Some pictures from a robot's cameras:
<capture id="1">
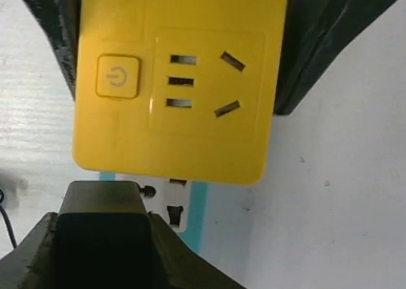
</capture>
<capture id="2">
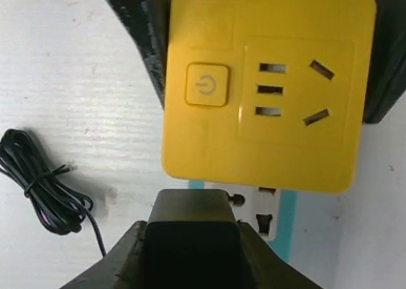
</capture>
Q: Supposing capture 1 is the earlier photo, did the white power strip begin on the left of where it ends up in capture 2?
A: yes
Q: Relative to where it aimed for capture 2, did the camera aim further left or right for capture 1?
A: right
